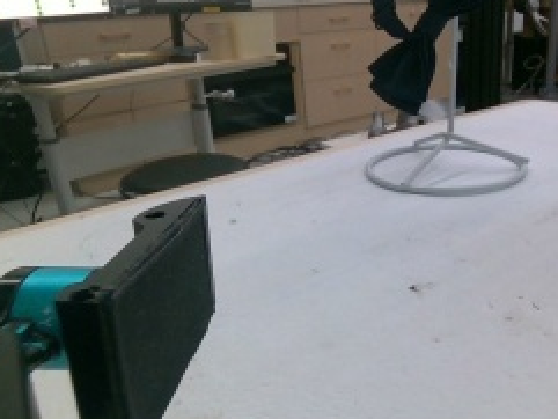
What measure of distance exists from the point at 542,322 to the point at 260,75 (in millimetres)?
2789

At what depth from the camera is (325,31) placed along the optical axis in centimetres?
292.4

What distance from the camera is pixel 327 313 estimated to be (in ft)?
0.77

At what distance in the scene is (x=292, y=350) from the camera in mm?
212

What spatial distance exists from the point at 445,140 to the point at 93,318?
1.290ft

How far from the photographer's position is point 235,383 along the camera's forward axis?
0.654ft

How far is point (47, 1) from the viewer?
157.3 cm

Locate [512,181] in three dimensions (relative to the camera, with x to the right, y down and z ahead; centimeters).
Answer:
(17.9, -2.1, 36.2)

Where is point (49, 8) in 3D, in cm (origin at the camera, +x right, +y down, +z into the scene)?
(-67.0, -59.9, 158.0)

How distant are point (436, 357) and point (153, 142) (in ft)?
6.20

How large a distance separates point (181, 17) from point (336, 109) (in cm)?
137.8

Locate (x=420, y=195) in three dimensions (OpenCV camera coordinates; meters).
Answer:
(0.106, -0.010, 0.365)

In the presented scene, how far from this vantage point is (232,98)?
2.78 m

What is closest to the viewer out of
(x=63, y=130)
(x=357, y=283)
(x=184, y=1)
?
(x=357, y=283)

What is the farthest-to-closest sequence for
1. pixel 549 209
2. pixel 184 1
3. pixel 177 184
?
pixel 184 1 > pixel 177 184 > pixel 549 209

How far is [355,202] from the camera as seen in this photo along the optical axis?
36.5 cm

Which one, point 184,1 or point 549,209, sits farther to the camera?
point 184,1

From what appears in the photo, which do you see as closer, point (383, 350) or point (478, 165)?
point (383, 350)

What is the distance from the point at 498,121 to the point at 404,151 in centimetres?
17.1

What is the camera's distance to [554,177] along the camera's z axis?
0.37 metres

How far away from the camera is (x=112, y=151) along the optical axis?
1.87m

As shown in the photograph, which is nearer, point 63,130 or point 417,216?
point 417,216

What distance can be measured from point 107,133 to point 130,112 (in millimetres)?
723
